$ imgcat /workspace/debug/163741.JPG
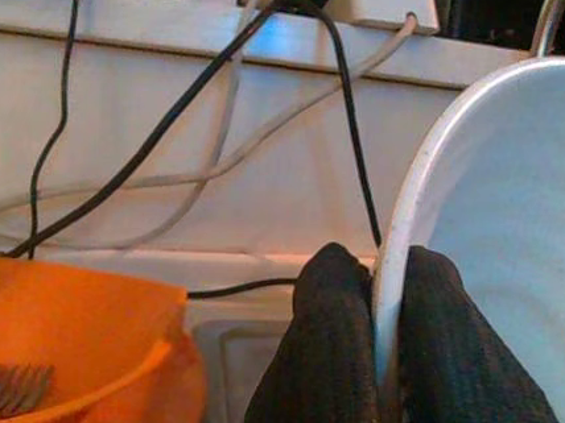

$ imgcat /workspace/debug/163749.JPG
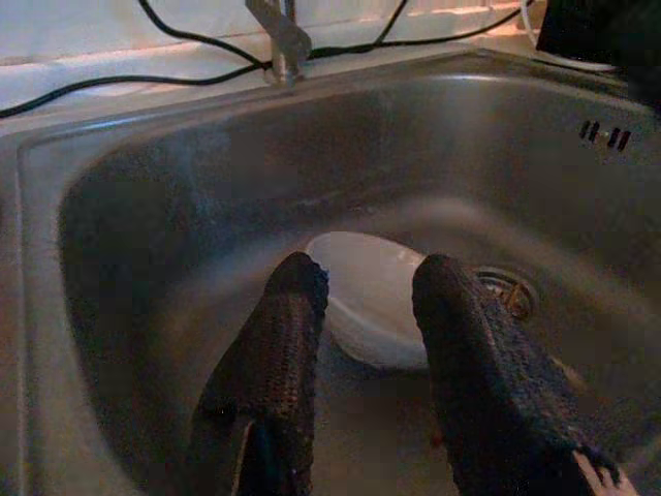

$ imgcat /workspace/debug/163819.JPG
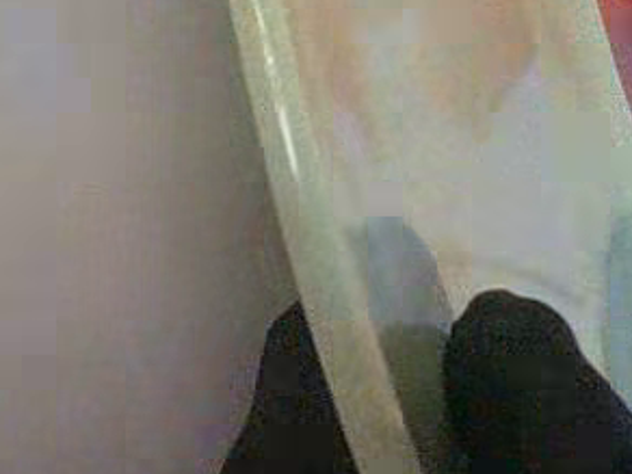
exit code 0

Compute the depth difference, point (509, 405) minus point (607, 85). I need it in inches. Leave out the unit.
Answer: -5.8
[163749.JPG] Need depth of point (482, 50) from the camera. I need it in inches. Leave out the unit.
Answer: 20.6
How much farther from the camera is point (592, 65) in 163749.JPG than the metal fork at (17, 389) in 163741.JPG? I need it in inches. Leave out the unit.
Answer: 6.9
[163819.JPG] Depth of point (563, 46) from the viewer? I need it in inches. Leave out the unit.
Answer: 8.4
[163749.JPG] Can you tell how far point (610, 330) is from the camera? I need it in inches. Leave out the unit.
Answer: 16.0
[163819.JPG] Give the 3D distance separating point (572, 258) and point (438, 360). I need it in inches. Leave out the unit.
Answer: 4.5
